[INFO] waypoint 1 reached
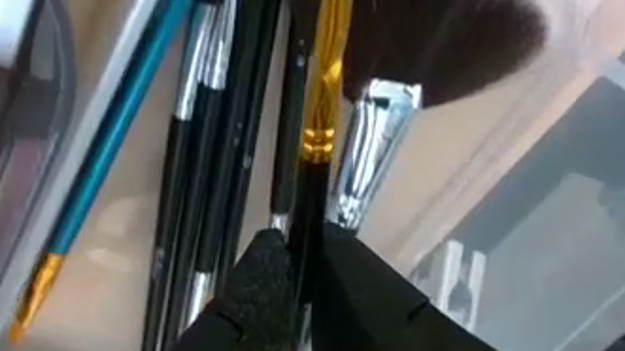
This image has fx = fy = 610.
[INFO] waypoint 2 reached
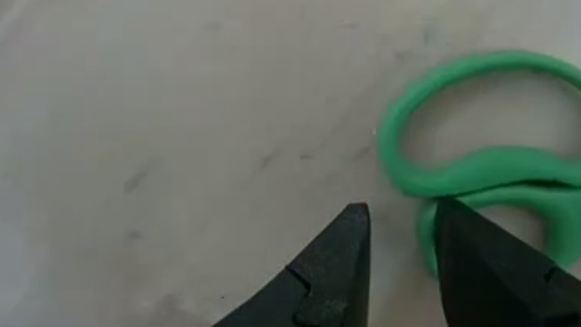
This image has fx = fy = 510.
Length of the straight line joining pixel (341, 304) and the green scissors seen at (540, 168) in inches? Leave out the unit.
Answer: 2.5
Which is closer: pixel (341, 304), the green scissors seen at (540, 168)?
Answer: pixel (341, 304)
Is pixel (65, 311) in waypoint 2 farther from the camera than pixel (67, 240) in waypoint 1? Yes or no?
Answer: no
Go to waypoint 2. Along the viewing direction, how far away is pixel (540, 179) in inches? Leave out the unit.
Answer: 4.2
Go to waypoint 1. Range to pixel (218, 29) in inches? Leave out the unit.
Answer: 5.5
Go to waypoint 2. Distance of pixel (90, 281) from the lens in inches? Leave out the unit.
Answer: 4.4
